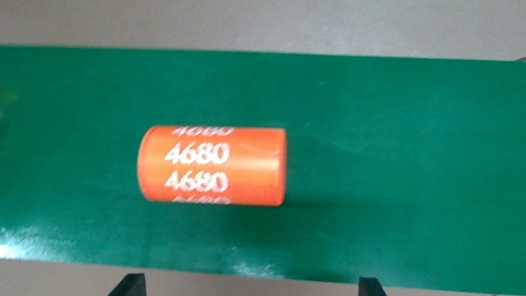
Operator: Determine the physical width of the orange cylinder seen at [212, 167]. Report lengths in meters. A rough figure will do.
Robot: 0.02m.
